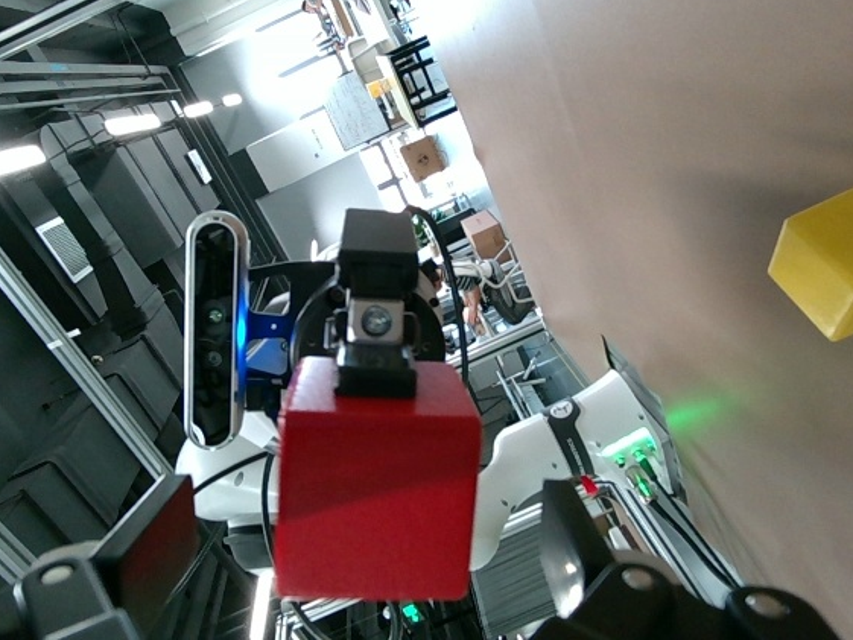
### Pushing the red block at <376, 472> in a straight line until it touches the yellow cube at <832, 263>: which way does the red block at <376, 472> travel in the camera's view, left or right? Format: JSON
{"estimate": "right"}

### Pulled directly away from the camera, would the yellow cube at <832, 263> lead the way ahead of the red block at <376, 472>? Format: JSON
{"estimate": "yes"}

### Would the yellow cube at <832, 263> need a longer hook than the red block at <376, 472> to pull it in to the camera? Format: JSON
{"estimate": "yes"}

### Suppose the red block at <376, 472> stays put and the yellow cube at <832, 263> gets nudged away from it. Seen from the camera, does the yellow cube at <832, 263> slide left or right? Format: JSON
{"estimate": "right"}

